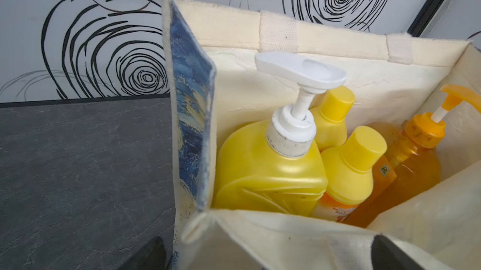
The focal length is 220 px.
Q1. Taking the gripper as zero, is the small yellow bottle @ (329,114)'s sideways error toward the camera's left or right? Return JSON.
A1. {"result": "right"}

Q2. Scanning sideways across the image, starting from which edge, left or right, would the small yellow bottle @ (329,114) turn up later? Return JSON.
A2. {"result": "left"}

